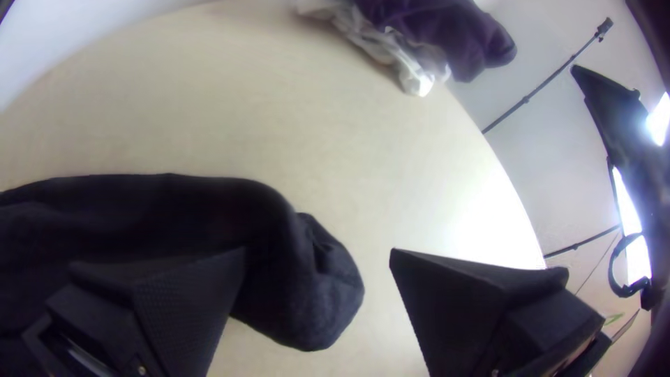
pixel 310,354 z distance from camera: 15 centimetres
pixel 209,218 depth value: 14 centimetres
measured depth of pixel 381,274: 19 centimetres
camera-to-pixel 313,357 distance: 15 centimetres
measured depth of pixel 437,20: 23 centimetres
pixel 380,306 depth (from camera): 18 centimetres
